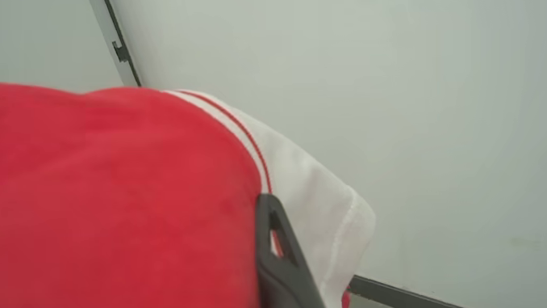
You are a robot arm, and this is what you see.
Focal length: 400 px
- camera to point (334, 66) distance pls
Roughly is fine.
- About 55 cm
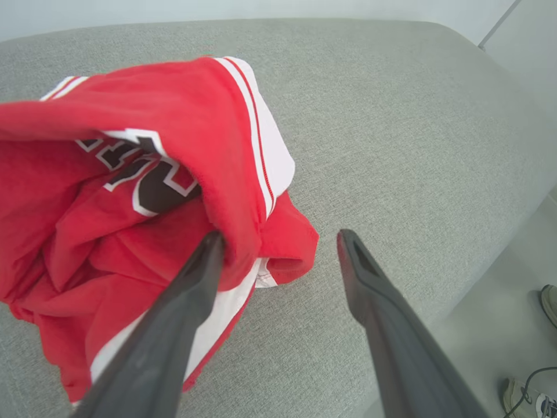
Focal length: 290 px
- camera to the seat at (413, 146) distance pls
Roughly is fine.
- About 34 cm
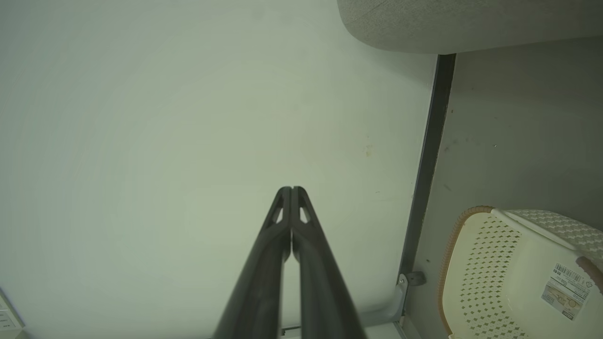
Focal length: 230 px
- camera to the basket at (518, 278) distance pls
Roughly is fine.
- About 44 cm
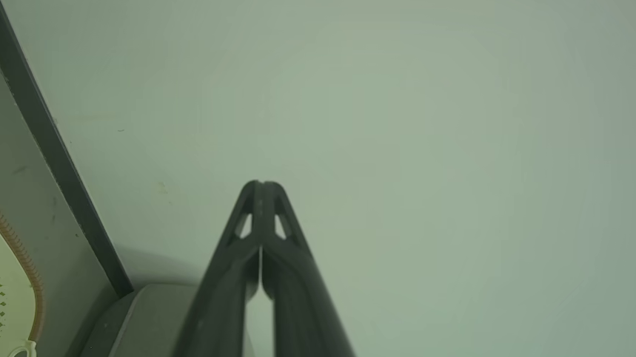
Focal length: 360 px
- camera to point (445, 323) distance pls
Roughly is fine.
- About 80 cm
